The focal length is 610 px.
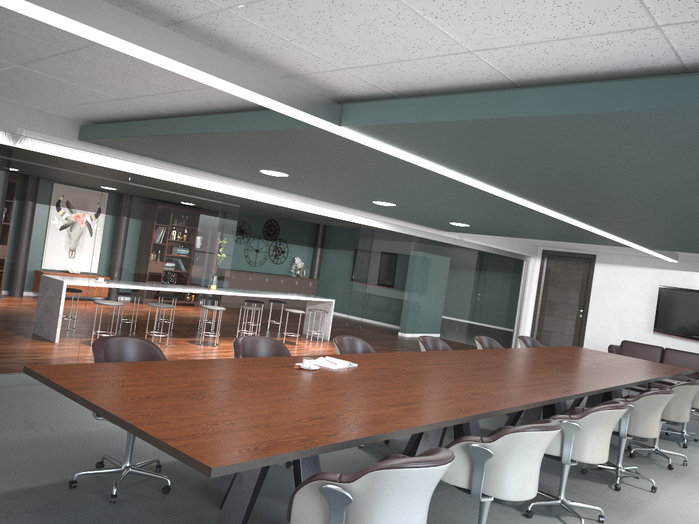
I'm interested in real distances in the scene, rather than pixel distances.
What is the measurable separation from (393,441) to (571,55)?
3471mm

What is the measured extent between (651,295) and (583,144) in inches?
352

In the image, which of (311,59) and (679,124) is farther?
(311,59)

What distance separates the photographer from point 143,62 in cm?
299

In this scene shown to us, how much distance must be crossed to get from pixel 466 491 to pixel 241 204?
745 cm

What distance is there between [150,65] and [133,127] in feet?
4.85

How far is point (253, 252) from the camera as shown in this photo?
46.5 ft

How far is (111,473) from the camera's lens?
11.1 ft

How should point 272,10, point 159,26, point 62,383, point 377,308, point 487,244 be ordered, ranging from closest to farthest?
point 272,10, point 159,26, point 62,383, point 377,308, point 487,244

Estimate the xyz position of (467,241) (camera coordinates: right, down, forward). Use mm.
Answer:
(1952, -332, 9977)

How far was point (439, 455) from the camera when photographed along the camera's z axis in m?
2.03

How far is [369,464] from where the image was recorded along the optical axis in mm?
4177

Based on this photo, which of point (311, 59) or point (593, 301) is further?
point (593, 301)

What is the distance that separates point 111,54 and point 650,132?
8.02ft

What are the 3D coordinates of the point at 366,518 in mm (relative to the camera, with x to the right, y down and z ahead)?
(57, 836, 1975)

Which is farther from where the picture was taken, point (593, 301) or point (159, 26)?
point (593, 301)

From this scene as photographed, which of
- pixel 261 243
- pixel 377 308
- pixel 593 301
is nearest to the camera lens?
pixel 377 308

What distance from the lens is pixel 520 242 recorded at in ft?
37.1

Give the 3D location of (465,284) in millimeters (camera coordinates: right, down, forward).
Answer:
(1933, 382, 10115)

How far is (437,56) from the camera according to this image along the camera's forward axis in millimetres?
2326

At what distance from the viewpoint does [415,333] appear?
360 inches

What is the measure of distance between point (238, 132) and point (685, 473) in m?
4.58

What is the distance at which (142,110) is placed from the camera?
415 cm
